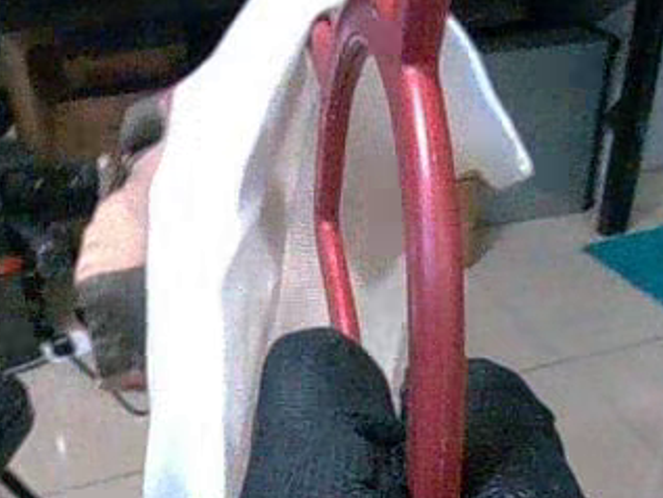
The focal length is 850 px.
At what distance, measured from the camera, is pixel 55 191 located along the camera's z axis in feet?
1.363

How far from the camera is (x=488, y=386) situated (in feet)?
0.261

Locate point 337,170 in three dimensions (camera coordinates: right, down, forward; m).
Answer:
(0.001, -0.012, 0.136)

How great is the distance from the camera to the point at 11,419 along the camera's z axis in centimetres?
94.7

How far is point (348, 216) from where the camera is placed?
0.492ft

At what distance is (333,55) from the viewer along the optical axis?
0.126 m

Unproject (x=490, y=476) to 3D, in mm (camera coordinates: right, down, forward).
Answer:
(13, 18, 67)

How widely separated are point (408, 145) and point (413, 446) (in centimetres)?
2.6

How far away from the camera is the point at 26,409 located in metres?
0.974

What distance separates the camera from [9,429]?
939 millimetres

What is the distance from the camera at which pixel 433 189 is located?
0.071m

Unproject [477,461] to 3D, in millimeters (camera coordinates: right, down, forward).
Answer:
(12, 18, 69)

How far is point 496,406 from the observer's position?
0.076 m
